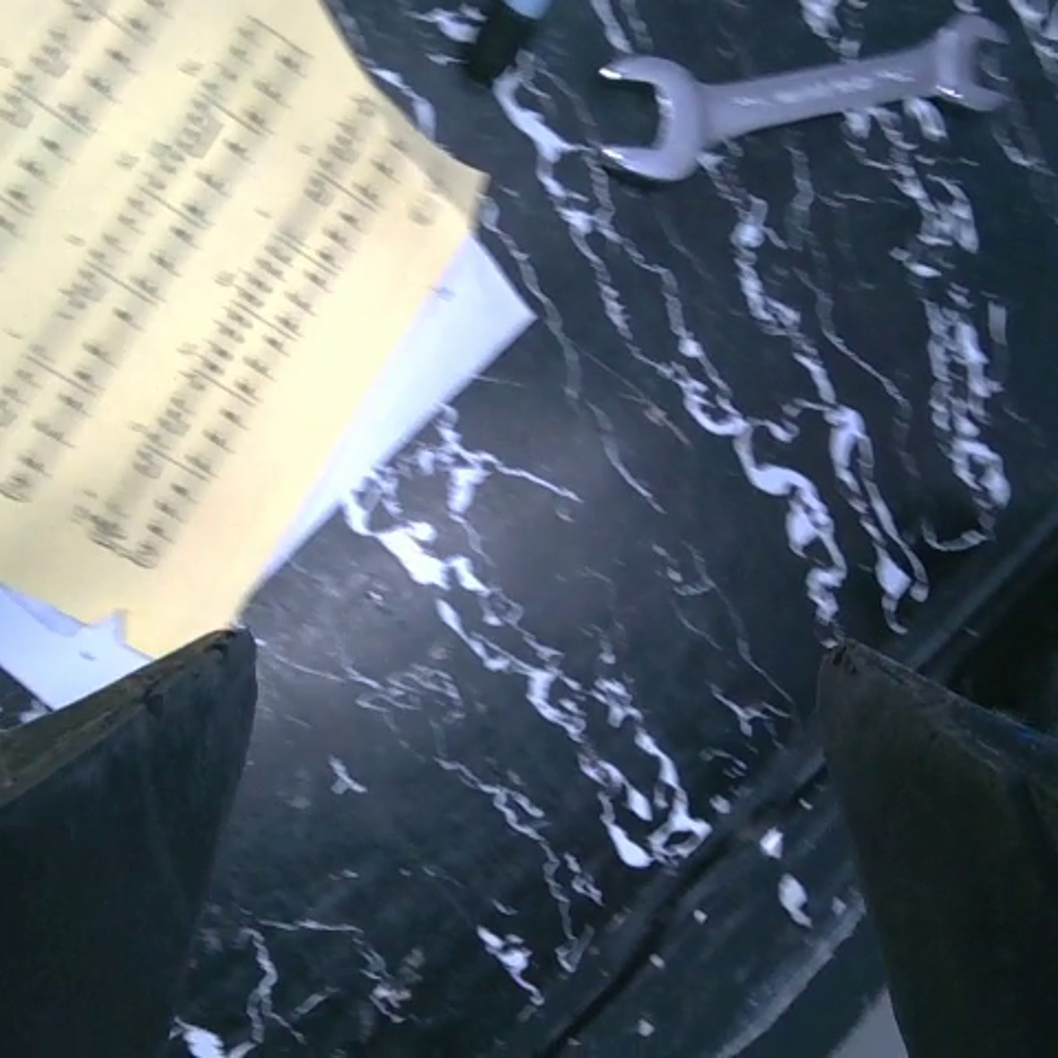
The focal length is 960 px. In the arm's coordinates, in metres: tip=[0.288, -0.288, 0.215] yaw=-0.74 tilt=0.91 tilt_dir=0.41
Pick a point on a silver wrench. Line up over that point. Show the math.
Silver wrench: at (710, 111)
Spot straight below the gripper: (277, 554)
Gap right in the picture ≈ 0.169 m
Gap up in the picture ≈ 0.171 m
Picture right, in the arm's axes = (cos(yaw), sin(yaw)) = (cos(-0.74), sin(-0.74)) = (0.738, -0.674)
Picture up, in the arm's axes = (-sin(yaw), cos(yaw)) = (0.674, 0.738)
Move = gap right × picture right + gap up × picture up = 0.169 × (0.738, -0.674) + 0.171 × (0.674, 0.738) = (0.240, 0.012) m
Target = tip + move = (0.288, -0.288) + (0.240, 0.012) = (0.528, -0.276) m
Distance to move = √(0.240² + 0.012²) = 0.240 m
Already lined up (within 0.02 m)? 0.240 ≥ 0.02, so no
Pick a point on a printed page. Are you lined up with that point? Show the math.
Printed page: at (47, 236)
Spot straight below the gripper: (277, 554)
Gap right in the picture ≈ -0.067 m
Gap up in the picture ≈ 0.099 m
Picture right, in the arm's axes = (cos(yaw), sin(yaw)) = (cos(-0.74), sin(-0.74)) = (0.738, -0.674)
Picture up, in the arm's axes = (-sin(yaw), cos(yaw)) = (0.674, 0.738)
Move = gap right × picture right + gap up × picture up = -0.067 × (0.738, -0.674) + 0.099 × (0.674, 0.738) = (0.017, 0.118) m
Target = tip + move = (0.288, -0.288) + (0.017, 0.118) = (0.305, -0.170) m
Distance to move = √(0.017² + 0.118²) = 0.119 m
Lined up (within 0.02 m)? 0.119 ≥ 0.02, so no
